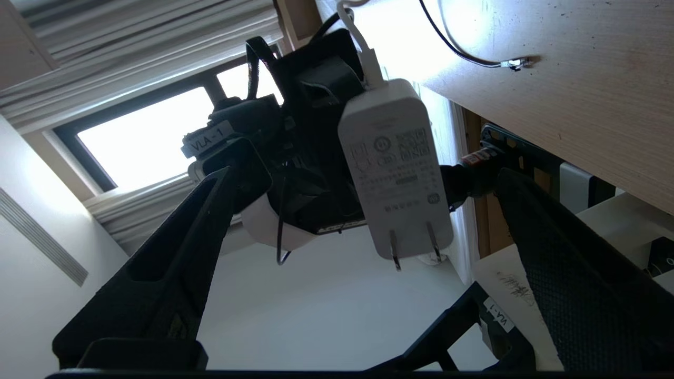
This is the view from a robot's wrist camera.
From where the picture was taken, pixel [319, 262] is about 8.1 ft away.
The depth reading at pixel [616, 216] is 1.2 ft.
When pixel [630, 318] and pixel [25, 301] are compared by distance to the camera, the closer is pixel [630, 318].
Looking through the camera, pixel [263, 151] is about 0.8 ft away.
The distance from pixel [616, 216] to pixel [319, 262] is 7.2 ft.
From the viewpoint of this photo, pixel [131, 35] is 6.4 ft away.
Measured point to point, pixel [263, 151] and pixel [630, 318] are 0.7 ft apart.
